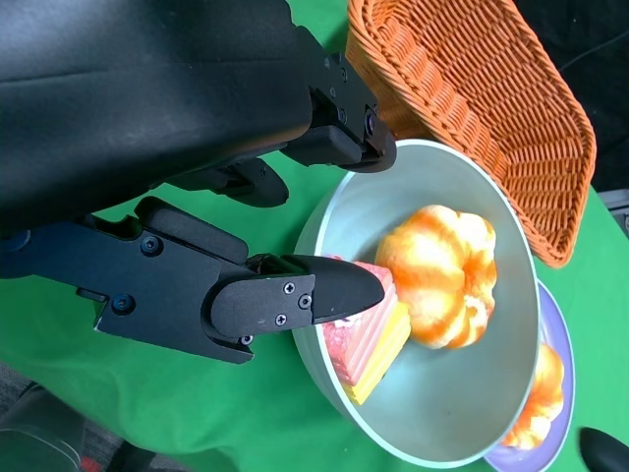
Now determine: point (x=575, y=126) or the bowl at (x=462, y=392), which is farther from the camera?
point (x=575, y=126)

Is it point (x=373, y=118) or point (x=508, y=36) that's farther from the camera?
point (x=508, y=36)

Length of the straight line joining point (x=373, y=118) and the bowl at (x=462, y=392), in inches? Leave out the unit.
8.6

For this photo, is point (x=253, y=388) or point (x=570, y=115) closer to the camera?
point (x=253, y=388)

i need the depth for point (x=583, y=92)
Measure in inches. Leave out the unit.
31.8

